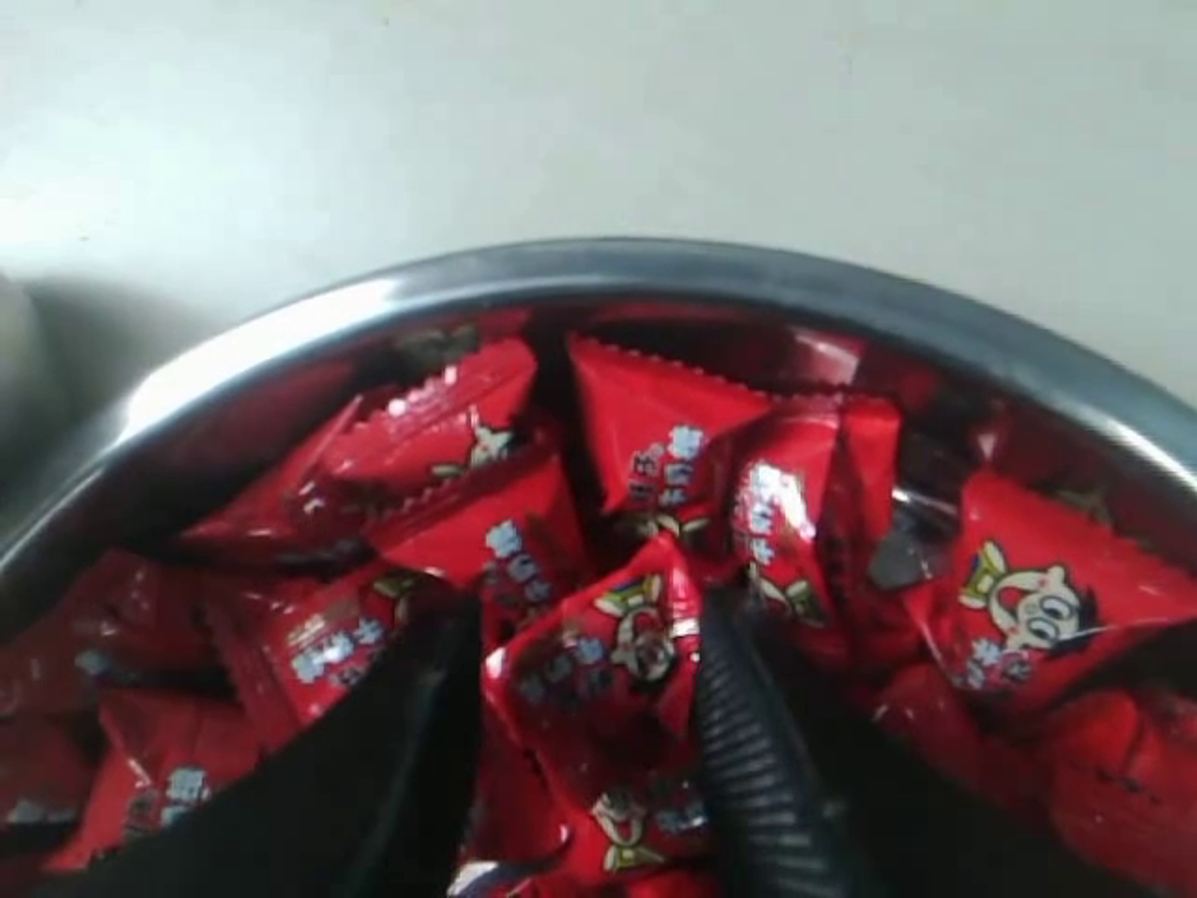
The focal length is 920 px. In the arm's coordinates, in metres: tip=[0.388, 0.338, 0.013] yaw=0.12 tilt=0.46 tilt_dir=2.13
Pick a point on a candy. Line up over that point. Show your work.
Candy: pixel (663, 420)
Where the gripper would land: (600, 644)
Offset right in the image: about 0.008 m
Offset up in the image: about 0.030 m
Image right, in the arm's axes = (cos(yaw), sin(yaw)) = (cos(0.12), sin(0.12)) = (0.993, 0.120)
Image up, in the arm's axes = (-sin(yaw), cos(yaw)) = (-0.120, 0.993)
Move = offset right * image right + offset up * image up = 0.008 * (0.993, 0.120) + 0.030 * (-0.120, 0.993) = (0.004, 0.031) m
Target = tip + move = (0.388, 0.338) + (0.004, 0.031) = (0.392, 0.369) m
Distance to move = sqrt(0.004^2 + 0.031^2) = 0.031 m
Lined up before moving (within 0.02 m)? 0.031 >= 0.02, so no
